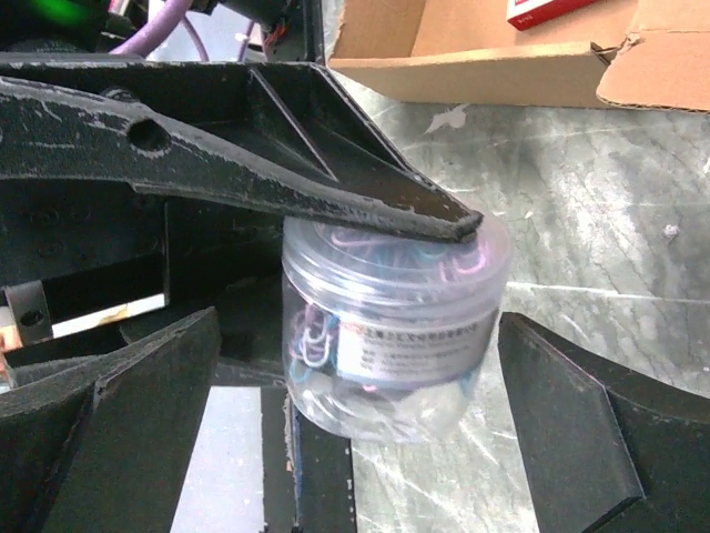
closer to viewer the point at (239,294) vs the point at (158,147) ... the point at (158,147)
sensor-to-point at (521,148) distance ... 0.26 m
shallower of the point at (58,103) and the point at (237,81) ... the point at (58,103)
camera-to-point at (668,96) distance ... 0.11 m
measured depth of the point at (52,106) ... 0.10 m
